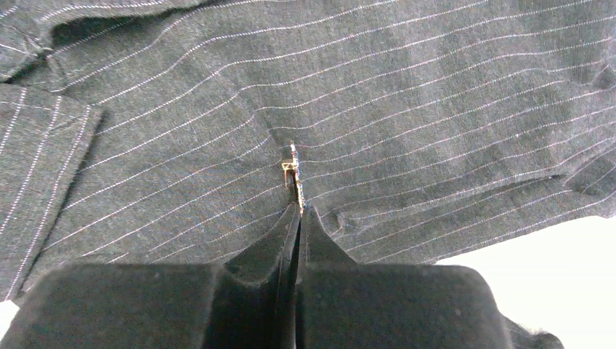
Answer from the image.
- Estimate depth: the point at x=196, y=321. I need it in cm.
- 3.0cm
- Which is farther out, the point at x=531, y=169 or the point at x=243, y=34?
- The point at x=531, y=169
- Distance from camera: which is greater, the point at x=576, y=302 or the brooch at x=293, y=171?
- The point at x=576, y=302
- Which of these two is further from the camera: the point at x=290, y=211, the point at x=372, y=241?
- The point at x=372, y=241
